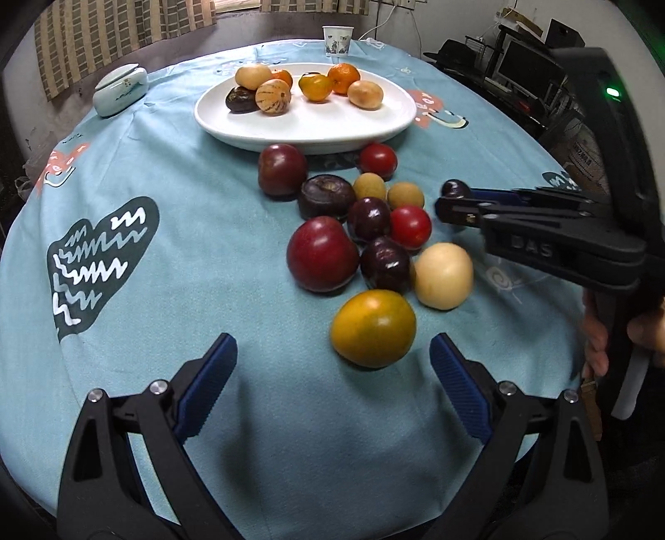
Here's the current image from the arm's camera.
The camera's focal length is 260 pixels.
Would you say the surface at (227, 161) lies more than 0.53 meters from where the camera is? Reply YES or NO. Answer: NO.
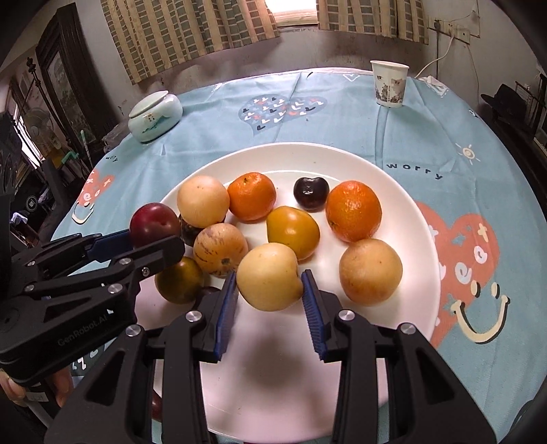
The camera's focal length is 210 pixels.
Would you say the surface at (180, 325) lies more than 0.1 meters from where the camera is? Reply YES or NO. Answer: NO.
